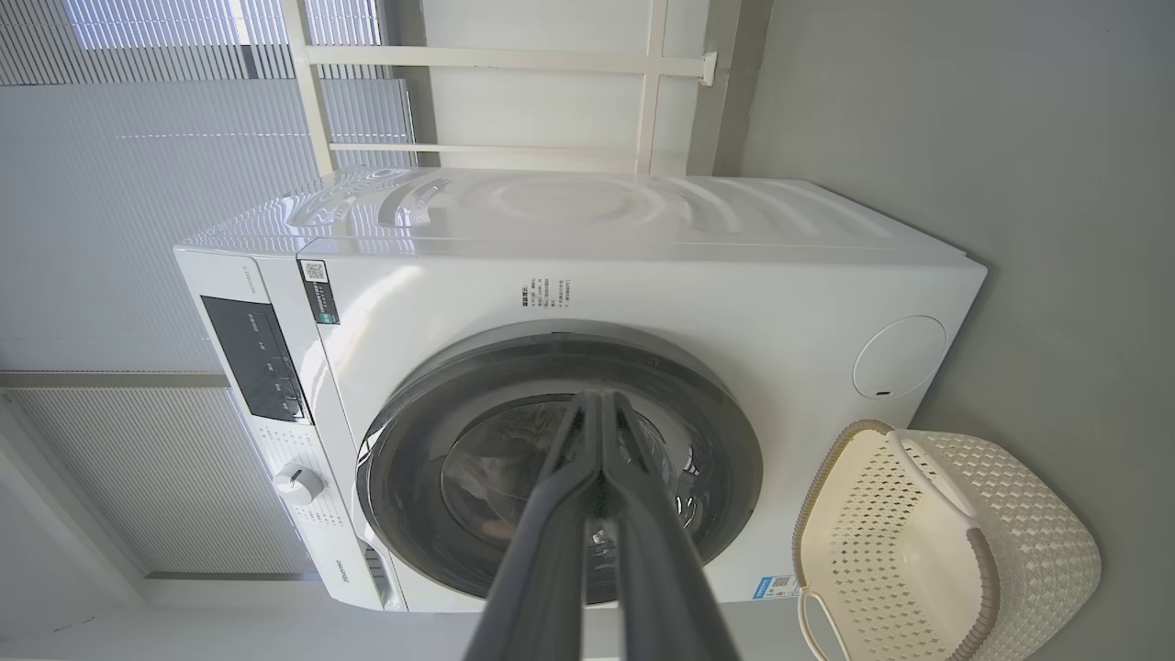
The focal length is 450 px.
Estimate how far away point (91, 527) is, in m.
1.49
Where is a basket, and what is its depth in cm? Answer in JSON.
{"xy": [948, 561], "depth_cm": 50.7}
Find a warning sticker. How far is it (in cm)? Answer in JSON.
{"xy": [777, 586], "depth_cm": 68.7}
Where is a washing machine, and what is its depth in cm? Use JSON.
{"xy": [426, 299], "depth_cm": 41.4}
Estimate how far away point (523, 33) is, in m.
0.97
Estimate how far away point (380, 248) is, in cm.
40.8
